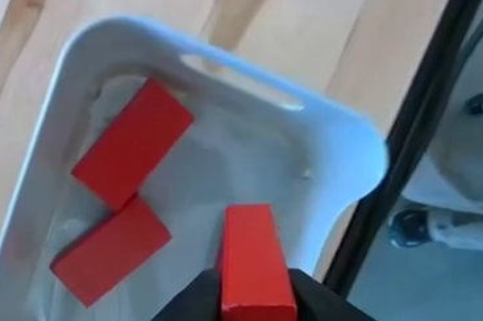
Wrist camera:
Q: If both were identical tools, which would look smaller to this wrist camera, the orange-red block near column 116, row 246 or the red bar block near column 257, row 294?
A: the orange-red block
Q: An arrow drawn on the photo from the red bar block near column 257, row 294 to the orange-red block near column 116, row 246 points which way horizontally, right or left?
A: left
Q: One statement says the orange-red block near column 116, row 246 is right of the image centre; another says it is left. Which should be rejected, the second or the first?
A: the first
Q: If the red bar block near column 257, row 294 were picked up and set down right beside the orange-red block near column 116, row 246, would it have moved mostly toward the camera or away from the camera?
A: away from the camera
